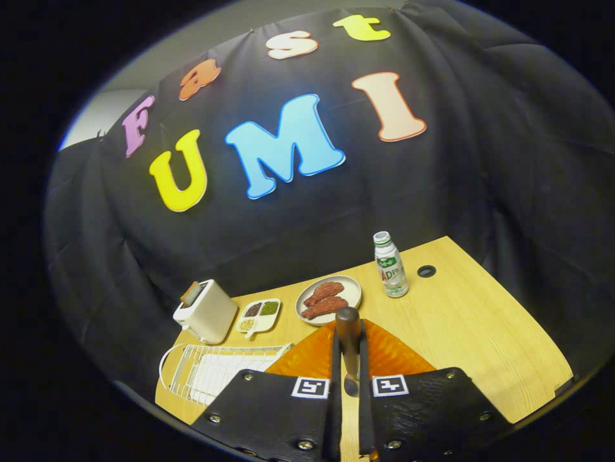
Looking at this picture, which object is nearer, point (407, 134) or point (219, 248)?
point (407, 134)

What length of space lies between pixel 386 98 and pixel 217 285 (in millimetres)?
909

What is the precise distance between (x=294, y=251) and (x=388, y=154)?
1.596 ft

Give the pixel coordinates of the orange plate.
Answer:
[396, 356]

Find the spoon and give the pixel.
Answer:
(348, 340)

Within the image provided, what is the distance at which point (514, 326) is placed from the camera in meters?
0.203

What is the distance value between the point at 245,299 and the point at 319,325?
420 millimetres

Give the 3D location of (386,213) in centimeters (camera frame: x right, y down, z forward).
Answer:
(25.7, -6.6, 65.1)

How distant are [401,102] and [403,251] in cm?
58.4

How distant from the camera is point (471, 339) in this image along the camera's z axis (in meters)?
0.247

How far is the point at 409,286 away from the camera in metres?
0.487

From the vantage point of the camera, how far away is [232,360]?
46.0 centimetres

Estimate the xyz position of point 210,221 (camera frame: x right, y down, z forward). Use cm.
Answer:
(-36.6, -4.5, 72.8)

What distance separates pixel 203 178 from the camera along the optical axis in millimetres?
671

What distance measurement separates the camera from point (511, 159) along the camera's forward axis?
0.378m

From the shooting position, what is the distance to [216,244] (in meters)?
0.758

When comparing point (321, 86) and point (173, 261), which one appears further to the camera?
point (173, 261)

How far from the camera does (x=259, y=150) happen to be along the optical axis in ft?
2.057

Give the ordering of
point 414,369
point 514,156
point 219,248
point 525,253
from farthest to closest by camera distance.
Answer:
point 219,248 > point 525,253 > point 514,156 > point 414,369
